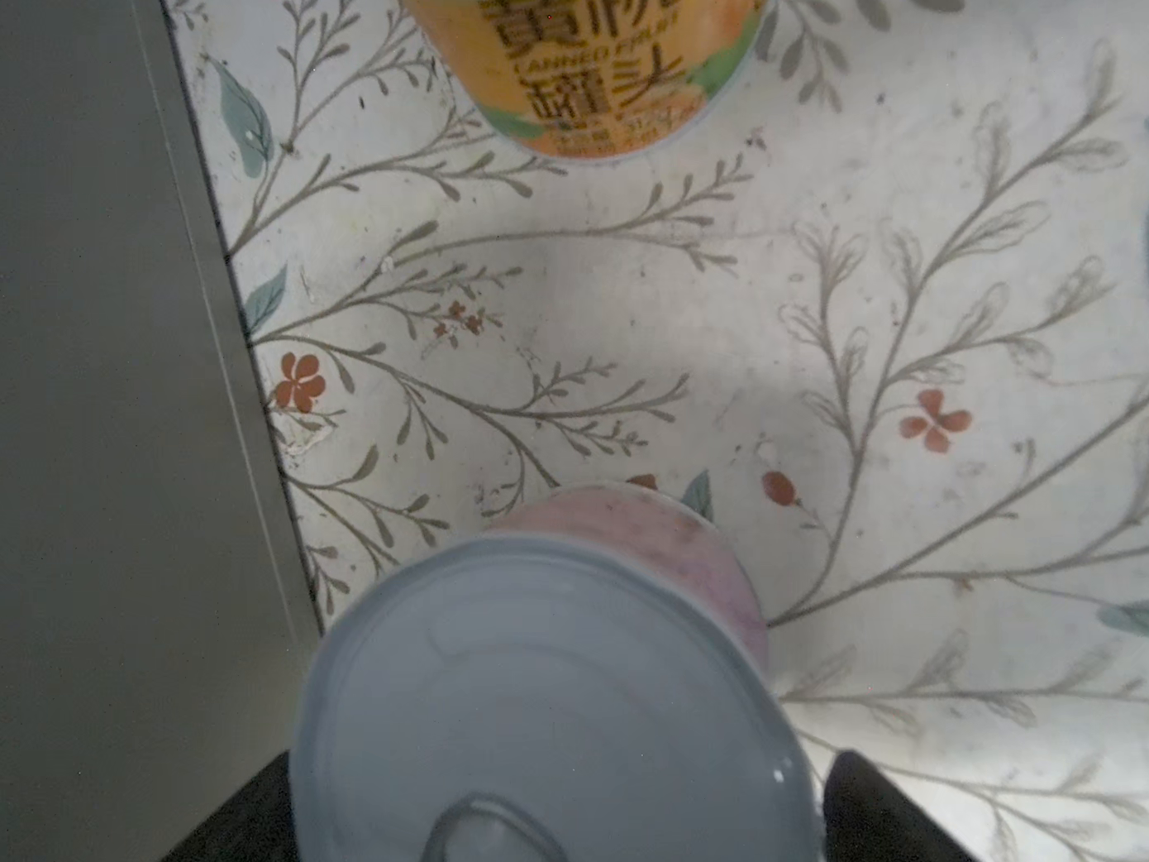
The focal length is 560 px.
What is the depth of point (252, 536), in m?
0.139
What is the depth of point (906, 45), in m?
0.111
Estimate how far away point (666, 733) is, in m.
0.072
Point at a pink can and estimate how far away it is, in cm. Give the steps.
Pixel: (555, 696)
Opposite edges: (297, 728), (791, 728)
Size in the image = 791 - 297 = 494 px
True size ≈ 7.2 cm
Distance = focal length × true size / size in the image = 560 × 7.2 / 494 = 8.2 cm
